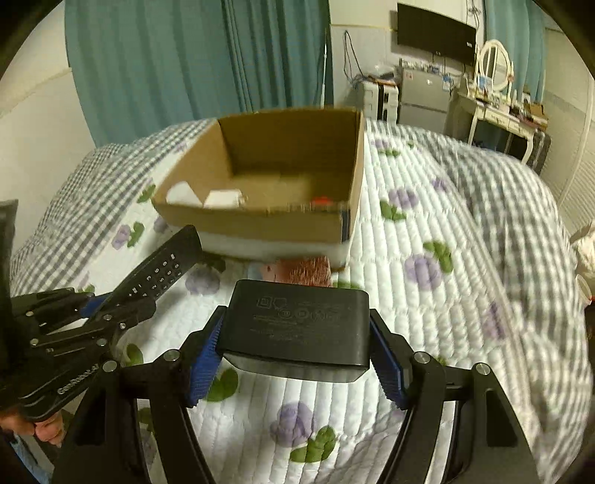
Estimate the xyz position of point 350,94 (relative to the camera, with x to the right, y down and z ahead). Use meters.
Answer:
(0.463, -1.344, 1.618)

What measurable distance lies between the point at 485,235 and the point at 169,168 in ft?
1.73

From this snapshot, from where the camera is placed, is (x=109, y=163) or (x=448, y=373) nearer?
(x=448, y=373)

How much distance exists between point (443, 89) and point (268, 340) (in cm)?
189.8

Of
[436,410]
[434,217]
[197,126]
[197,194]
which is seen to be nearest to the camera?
[436,410]

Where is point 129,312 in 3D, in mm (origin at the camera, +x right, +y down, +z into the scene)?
(-115, 43, 123)

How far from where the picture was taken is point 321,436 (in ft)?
0.48

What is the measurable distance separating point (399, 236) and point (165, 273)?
9.83 inches

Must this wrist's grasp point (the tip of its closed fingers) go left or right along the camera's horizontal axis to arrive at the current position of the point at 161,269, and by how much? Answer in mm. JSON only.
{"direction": "left", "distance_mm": 104}

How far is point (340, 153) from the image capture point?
1.026 ft

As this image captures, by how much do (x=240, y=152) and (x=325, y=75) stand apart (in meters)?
1.84

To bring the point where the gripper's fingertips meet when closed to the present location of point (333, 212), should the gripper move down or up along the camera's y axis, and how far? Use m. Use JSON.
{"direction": "up", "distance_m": 0.064}

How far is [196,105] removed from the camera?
127.6 centimetres

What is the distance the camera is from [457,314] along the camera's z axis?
0.568 ft

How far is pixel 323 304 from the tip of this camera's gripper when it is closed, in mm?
36

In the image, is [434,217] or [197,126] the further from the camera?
[197,126]

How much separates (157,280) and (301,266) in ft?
0.43

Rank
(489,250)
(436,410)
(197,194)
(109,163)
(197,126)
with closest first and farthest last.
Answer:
(436,410) < (489,250) < (197,194) < (109,163) < (197,126)

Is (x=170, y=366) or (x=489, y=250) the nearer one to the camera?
(x=170, y=366)

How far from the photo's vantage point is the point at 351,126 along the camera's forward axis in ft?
0.89

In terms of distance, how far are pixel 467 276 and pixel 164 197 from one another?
34.2 centimetres

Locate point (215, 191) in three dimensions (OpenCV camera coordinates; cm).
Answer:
(-12.2, -8.7, 32.0)

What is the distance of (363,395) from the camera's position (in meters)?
0.16

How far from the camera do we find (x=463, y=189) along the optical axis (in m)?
0.25

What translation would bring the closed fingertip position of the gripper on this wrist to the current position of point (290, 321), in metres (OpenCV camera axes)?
(-0.004, -0.006, -0.035)

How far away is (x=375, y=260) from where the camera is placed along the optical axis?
247 mm

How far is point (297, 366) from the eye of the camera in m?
0.08
